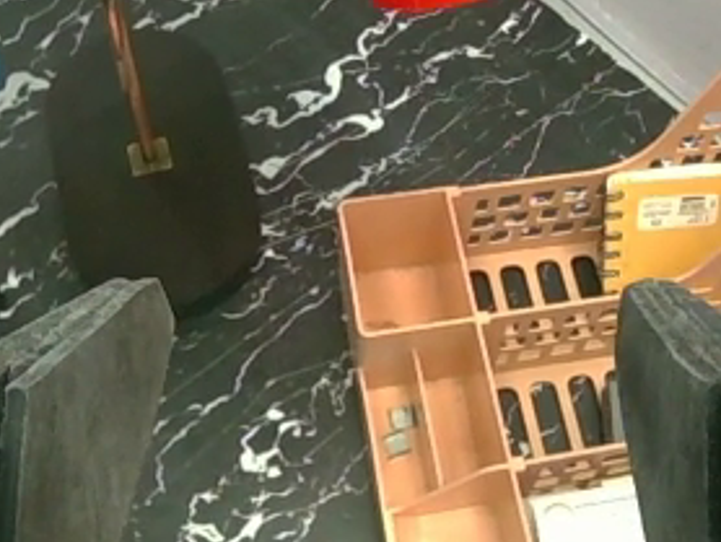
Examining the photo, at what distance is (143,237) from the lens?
0.644m

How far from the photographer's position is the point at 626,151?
0.702 meters

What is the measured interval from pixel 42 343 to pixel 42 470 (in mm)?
14

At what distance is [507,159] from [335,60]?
0.146 metres

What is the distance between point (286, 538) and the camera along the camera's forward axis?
0.578 metres

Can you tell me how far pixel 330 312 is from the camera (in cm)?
64.2

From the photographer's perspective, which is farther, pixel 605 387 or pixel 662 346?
pixel 605 387

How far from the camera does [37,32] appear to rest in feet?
2.433

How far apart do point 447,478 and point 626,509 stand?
11.2 cm

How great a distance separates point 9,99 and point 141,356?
2.017 ft

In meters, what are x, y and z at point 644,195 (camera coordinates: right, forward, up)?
(0.167, 0.587, 0.044)

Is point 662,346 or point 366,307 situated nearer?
point 662,346

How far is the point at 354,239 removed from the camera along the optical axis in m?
0.610

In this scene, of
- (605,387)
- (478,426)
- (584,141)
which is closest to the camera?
(478,426)

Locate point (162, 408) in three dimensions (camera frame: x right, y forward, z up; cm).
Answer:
(-11.4, 61.2, -7.9)

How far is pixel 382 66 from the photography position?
733mm

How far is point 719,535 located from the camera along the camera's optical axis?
106 mm

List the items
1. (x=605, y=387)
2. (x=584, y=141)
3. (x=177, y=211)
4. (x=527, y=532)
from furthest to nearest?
(x=584, y=141), (x=177, y=211), (x=605, y=387), (x=527, y=532)

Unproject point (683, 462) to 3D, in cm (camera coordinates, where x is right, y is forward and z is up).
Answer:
(3.8, 11.9, -2.2)

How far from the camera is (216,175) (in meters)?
0.665

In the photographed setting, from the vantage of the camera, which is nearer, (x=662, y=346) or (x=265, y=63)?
(x=662, y=346)

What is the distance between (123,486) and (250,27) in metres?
0.641

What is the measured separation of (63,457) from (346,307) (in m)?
0.497
